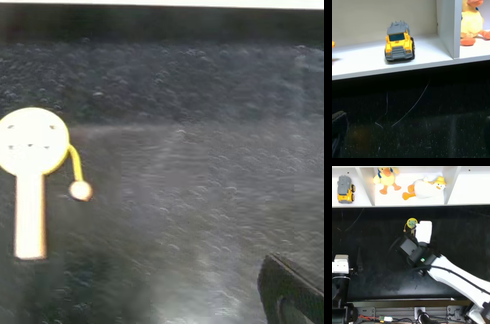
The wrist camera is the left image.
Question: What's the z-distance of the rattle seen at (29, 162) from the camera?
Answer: About 18.3 centimetres

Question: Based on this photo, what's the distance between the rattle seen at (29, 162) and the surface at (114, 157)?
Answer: About 5.8 centimetres

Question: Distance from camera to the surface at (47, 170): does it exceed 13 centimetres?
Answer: Yes

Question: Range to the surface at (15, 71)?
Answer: About 21.2 centimetres

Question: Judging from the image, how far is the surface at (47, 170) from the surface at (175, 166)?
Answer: About 8.9 centimetres

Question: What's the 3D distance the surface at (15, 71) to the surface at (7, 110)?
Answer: About 3.4 centimetres

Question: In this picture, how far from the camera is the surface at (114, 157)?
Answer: About 20.7 centimetres

